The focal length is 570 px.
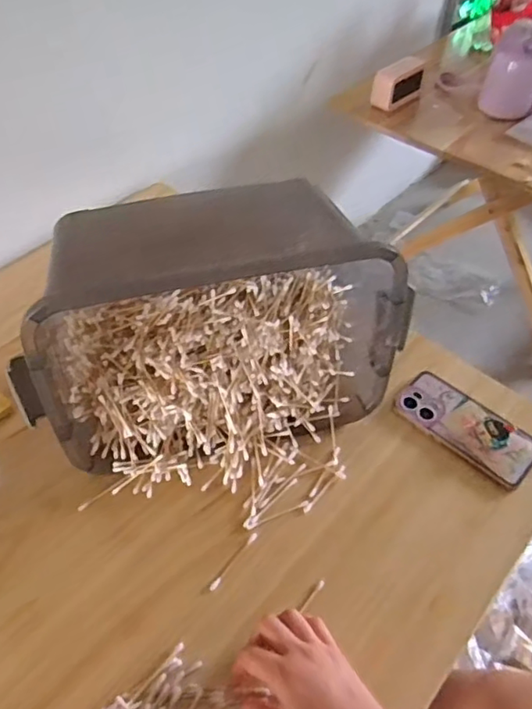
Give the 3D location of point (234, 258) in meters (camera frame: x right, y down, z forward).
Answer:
(-0.031, -0.094, 0.557)

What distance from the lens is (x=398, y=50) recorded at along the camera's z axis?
137.8cm

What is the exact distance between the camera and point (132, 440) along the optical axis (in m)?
0.638

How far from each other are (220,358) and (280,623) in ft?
0.887

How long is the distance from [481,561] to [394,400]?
203mm

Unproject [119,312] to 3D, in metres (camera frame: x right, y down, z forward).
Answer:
(-0.174, -0.050, 0.669)

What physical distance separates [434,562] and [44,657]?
1.288 ft

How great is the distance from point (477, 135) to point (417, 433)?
2.532 feet

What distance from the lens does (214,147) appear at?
1289mm

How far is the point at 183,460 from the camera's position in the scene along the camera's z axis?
2.101 feet

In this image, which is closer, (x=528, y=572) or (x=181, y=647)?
(x=181, y=647)

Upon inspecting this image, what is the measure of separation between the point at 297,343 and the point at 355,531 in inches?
8.36

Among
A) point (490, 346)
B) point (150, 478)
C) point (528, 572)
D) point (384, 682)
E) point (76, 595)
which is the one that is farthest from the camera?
point (490, 346)

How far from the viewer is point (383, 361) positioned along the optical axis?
64.7cm

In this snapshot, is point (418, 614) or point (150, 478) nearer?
point (418, 614)

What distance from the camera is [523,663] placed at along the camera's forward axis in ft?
3.071

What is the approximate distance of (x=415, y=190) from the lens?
6.539 ft

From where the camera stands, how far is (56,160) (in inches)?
41.30

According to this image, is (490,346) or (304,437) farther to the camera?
(490,346)

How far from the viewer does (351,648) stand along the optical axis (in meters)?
0.544

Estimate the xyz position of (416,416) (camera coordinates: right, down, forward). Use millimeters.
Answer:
(182, 75, 712)

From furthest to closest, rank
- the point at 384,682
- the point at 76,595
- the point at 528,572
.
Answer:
1. the point at 528,572
2. the point at 76,595
3. the point at 384,682

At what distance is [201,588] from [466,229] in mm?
1388
